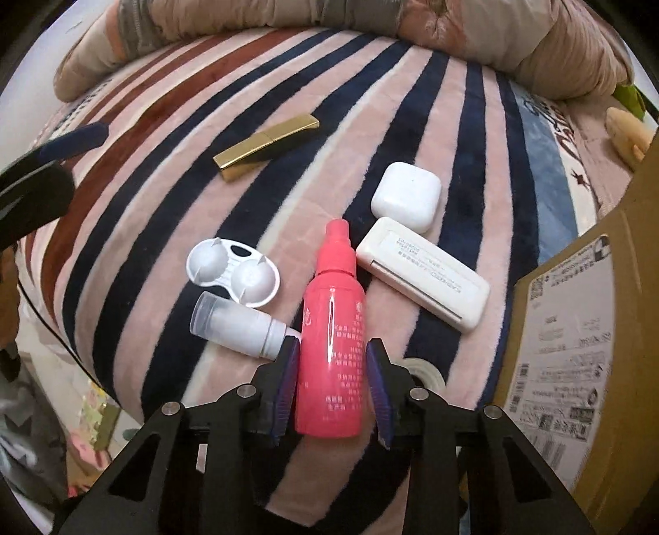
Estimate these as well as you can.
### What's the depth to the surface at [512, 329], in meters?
0.132 meters

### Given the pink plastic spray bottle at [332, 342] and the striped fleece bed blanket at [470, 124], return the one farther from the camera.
The striped fleece bed blanket

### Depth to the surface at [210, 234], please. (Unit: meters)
0.156 meters

